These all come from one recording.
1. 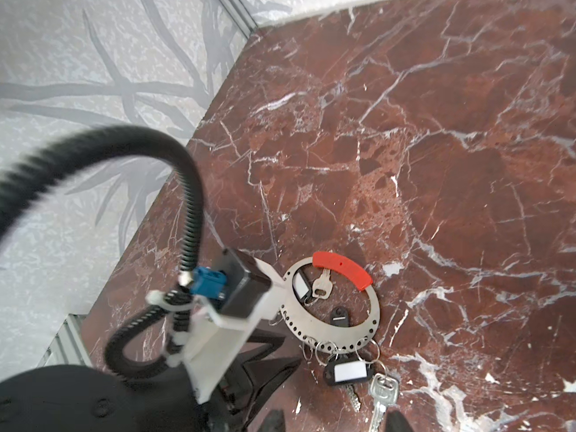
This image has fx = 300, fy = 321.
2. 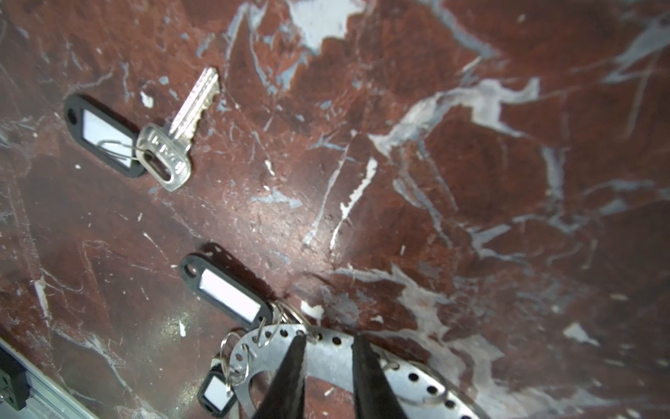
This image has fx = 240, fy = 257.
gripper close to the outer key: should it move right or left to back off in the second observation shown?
right
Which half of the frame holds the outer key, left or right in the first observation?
right
